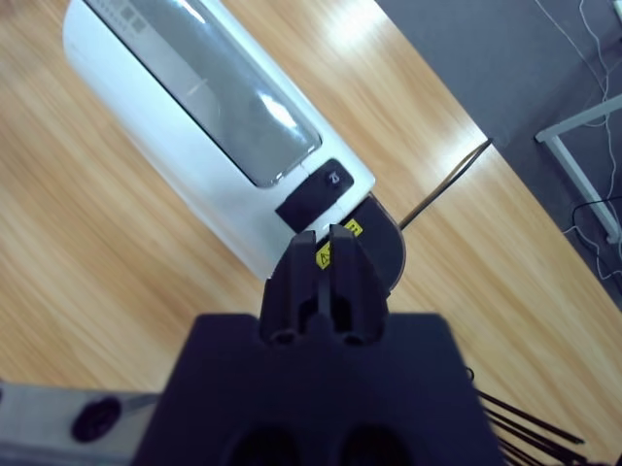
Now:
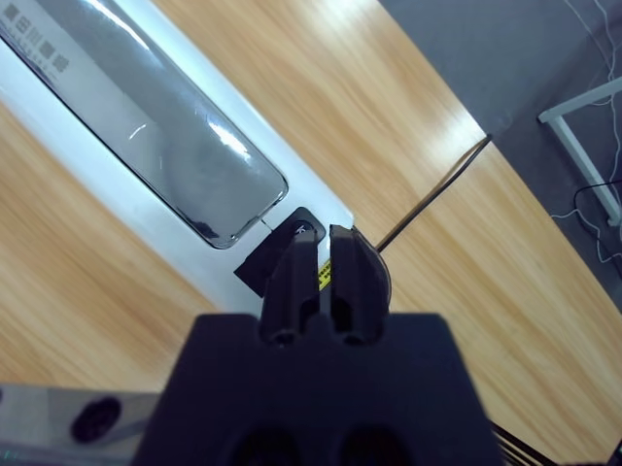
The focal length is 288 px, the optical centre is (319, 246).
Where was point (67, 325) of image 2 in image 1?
[91, 299]
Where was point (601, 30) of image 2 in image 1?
[594, 56]
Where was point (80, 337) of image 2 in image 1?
[102, 311]
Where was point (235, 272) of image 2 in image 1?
[276, 210]
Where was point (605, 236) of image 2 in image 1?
[605, 253]
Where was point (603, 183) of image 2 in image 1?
[600, 199]
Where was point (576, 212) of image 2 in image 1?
[575, 228]
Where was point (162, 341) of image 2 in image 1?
[180, 318]
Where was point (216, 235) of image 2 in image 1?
[261, 179]
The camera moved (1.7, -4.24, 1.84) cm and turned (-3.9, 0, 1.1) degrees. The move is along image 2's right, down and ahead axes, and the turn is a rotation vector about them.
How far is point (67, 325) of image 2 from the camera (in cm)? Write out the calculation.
Match in image 1: (91, 299)
Lens distortion: small
With the camera's turn undone = (91, 299) rotated by (3.9, 0, -1.1) degrees = (94, 283)
Parallax in y = 283 - 325 = -42 px
Pixels from centre = 283 - 246 = 37 px
Depth = (focal length * move down - pixels from centre * move ahead) / parallax = (288 * (-4.24) - 37 * 1.84) / (-42) = (-1221.12 - 68.08) / (-42) = -1289.2 / (-42) = 30.7 cm
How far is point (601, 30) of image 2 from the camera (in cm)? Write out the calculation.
Match in image 1: (594, 56)
Lens distortion: too large to triangulate
Depth by eye ~ 157.9 cm
